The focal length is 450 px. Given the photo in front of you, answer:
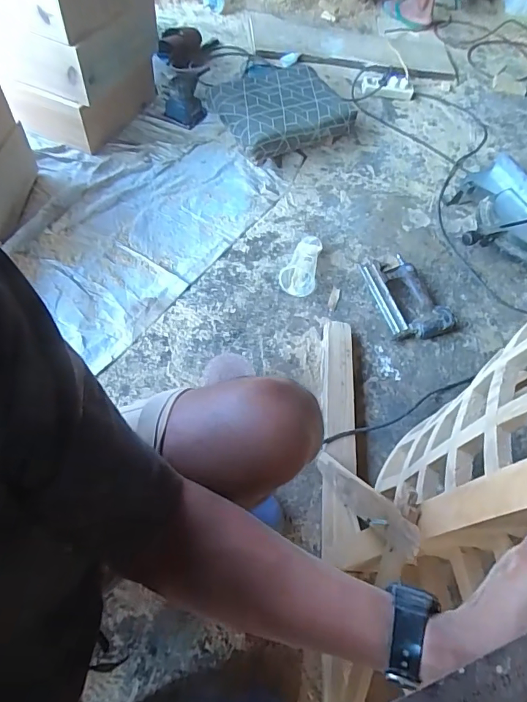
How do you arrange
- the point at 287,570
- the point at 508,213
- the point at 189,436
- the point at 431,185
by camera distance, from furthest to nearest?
the point at 431,185 → the point at 508,213 → the point at 189,436 → the point at 287,570

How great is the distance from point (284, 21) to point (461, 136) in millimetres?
926

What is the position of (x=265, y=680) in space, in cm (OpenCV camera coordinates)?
(0.4, 50.3, 71.1)

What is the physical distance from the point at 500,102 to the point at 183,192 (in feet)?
4.203

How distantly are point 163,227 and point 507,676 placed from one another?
1.089 metres

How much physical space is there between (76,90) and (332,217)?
0.730 meters

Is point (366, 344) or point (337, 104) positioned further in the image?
point (337, 104)

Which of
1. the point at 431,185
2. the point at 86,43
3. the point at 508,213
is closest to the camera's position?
the point at 86,43

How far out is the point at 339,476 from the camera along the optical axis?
0.674 metres

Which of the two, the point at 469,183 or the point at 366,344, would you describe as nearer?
the point at 366,344

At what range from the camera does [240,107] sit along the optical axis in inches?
48.26

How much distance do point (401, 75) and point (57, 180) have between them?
1201 mm

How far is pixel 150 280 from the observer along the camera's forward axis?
3.450 feet

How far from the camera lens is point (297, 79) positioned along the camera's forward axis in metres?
1.319

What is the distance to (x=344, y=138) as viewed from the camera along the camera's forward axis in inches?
54.63

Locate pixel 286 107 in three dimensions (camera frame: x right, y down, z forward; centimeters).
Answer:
(6.4, -69.1, 123.2)

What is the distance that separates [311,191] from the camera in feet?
4.184

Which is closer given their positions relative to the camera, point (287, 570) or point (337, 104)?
point (287, 570)

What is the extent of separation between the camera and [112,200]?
116.5 centimetres

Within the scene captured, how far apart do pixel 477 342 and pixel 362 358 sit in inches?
12.02

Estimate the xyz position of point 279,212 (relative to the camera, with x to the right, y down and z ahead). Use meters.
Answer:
(0.044, -0.385, 1.224)

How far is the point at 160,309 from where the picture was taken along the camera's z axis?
3.339ft

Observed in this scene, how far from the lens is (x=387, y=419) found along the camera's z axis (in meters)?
0.948
